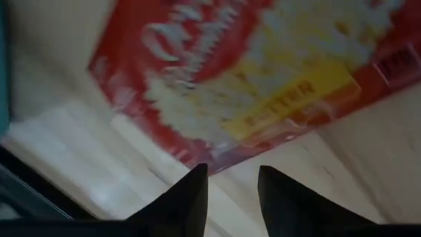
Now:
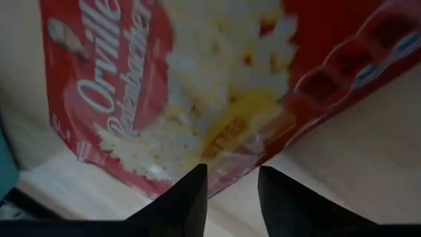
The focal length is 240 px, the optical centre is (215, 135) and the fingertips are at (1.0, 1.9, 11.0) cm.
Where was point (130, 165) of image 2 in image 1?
[169, 119]
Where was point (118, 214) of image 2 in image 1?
[117, 177]
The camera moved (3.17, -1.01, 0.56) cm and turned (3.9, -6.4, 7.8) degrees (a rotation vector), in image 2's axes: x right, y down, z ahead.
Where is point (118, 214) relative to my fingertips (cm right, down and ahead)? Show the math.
In image 1: (117, 177)
Lens distortion: small
With the camera's turn undone = (117, 177) rotated by (-3.9, 6.4, -7.8) degrees = (153, 203)
Parallax in x = 153 - 118 = 35 px
Pixels from centre = 153 - 215 = -62 px
Depth = (focal length · move right - pixels from centre · move ahead) / parallax = (240 · 3.17 - (-62) · 0.56) / 35 = (760.8 - (-34.72)) / 35 = 795.52 / 35 = 22.7 cm
Right of the camera ≈ -9.3 cm
Down from the camera ≈ 7.6 cm
Offset = (right, down, depth) - fingertips = (-9.3, 7.6, 22.7) - (1.0, 1.9, 11.0) = (-10.3, 5.7, 11.7) cm
Between the fingers? no
